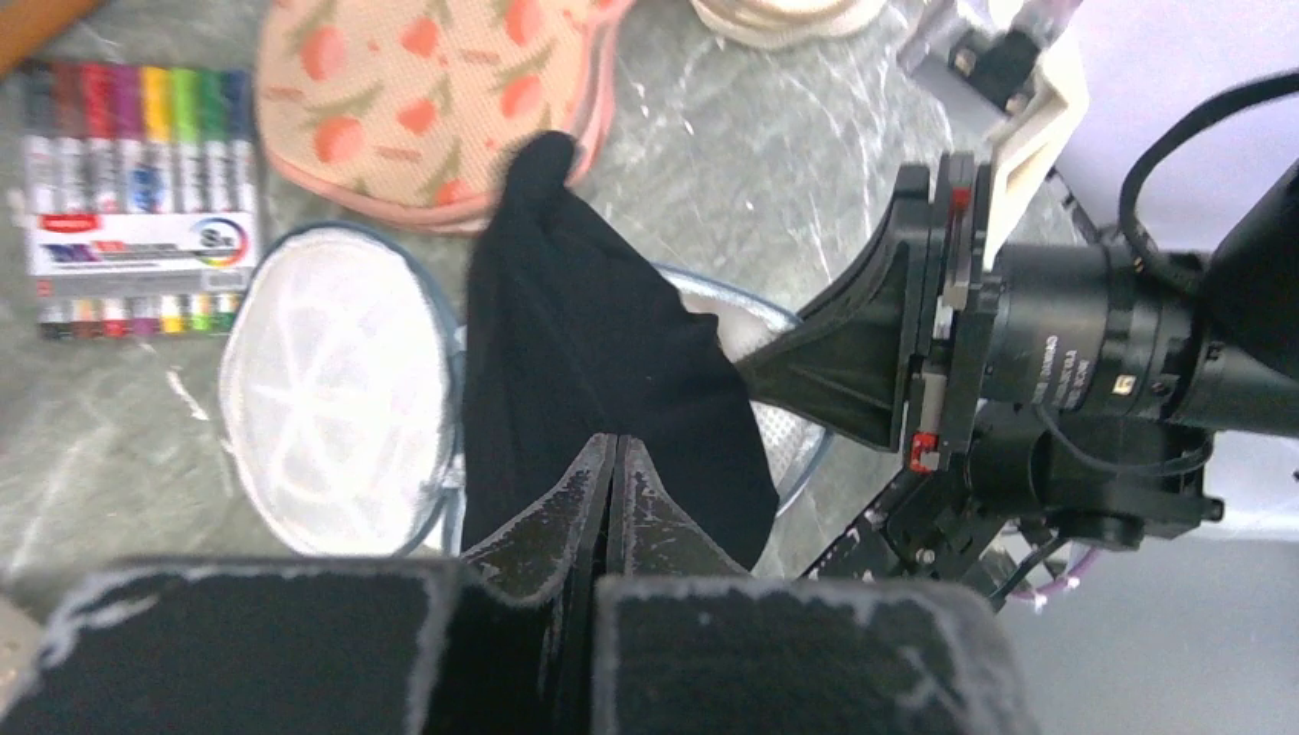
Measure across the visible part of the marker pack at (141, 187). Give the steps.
Real size ≈ 14.0 cm
Endpoints: (137, 67), (147, 336)
Apparent size = sqrt((147 - 137)^2 + (336 - 67)^2) = 269 px
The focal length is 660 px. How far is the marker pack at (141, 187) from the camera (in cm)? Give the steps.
Distance = focal length * real size / apparent size = 660 * 14.0 / 269 = 34.3 cm
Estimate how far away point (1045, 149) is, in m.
0.19
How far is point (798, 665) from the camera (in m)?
0.03
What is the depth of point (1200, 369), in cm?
19.5
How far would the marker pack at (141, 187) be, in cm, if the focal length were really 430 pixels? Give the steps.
Distance = focal length * real size / apparent size = 430 * 14.0 / 269 = 22.4 cm
